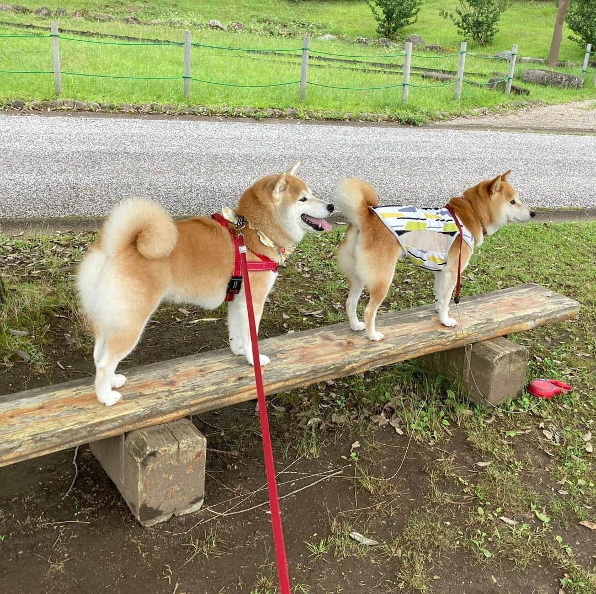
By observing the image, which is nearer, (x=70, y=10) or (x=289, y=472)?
(x=289, y=472)

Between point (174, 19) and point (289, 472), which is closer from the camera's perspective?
point (289, 472)

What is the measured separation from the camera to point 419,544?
9.82 feet

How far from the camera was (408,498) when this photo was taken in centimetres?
332

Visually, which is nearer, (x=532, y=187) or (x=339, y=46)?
(x=532, y=187)

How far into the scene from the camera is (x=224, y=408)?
4.02 m

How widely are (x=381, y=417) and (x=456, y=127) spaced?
10.9 meters

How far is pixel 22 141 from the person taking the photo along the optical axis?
8.91 m

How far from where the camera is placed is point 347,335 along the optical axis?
12.6ft

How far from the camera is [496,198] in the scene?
13.4 ft

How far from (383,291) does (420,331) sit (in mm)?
446

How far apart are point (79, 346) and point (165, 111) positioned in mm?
8541

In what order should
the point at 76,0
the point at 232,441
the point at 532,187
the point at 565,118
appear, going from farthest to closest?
1. the point at 76,0
2. the point at 565,118
3. the point at 532,187
4. the point at 232,441

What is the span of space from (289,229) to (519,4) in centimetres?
4511

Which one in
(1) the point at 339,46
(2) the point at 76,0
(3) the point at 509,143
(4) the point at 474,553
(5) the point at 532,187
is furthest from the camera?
(2) the point at 76,0

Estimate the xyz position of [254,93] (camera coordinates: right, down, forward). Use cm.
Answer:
(-99, -466, 1352)

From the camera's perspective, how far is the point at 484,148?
1140 centimetres

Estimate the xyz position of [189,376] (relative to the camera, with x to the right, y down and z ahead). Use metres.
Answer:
(-0.58, 0.43, 3.15)

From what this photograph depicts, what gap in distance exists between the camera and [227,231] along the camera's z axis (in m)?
3.25

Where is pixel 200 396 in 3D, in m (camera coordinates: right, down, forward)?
(-0.50, 0.51, 3.01)

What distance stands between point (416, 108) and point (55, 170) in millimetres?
9099

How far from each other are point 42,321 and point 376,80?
1440cm

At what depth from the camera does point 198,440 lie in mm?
2918
